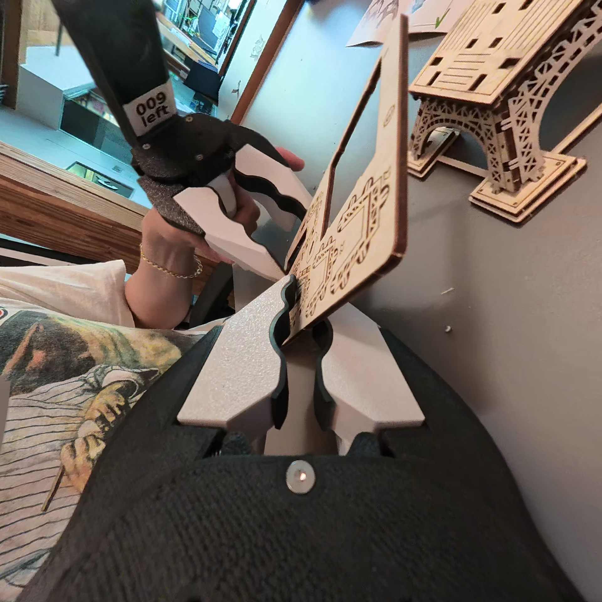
Query: How far back from the lens is the point at (241,258)? (Unit: mm) Return JSON.
Result: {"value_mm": 168}
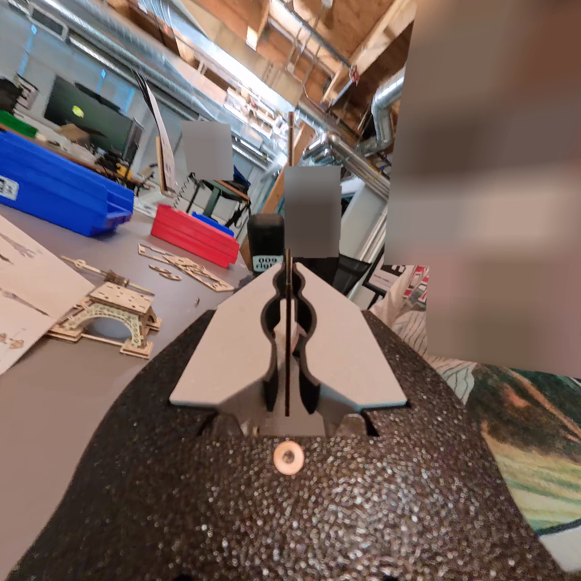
Query: How far back from the lens is the point at (475,393)? (Unit: mm) Return JSON.
Result: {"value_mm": 256}
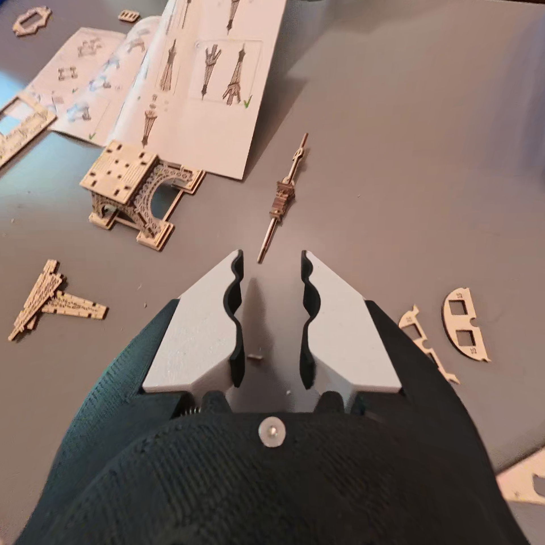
Query: How far back from the lens is the point at (440,356)? (Unit: mm) Return JSON.
Result: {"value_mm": 143}
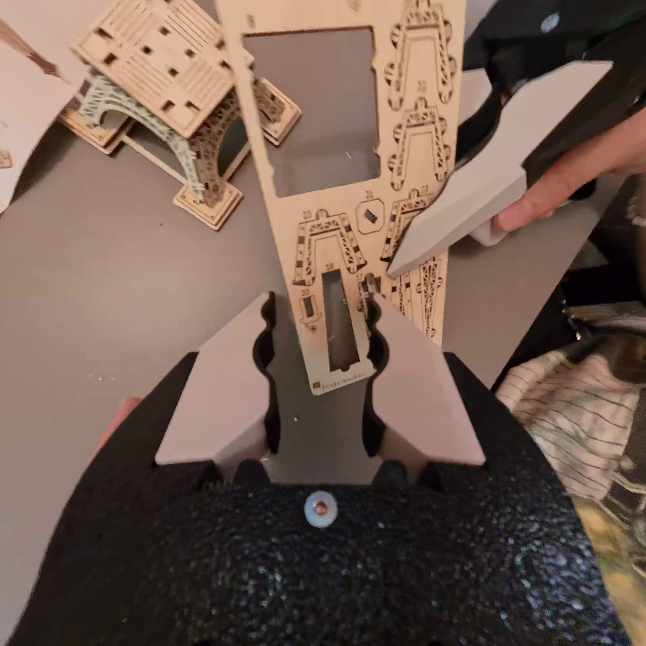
Query: How far back from the lens is the point at (87,353)? (Unit: mm) Return JSON.
Result: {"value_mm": 136}
